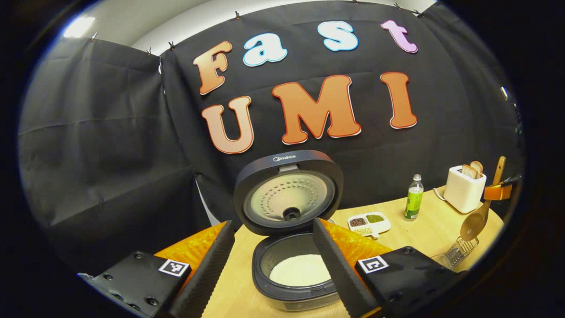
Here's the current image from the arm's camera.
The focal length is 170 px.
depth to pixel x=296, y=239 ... 39 cm
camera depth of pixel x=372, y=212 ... 61 cm
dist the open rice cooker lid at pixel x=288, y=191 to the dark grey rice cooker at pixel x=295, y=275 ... 25 cm
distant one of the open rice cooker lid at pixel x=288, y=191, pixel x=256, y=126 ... Pixel x=256, y=126
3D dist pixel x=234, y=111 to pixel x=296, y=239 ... 72 cm
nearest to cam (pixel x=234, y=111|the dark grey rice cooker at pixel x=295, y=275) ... The dark grey rice cooker at pixel x=295, y=275
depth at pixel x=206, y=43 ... 75 cm
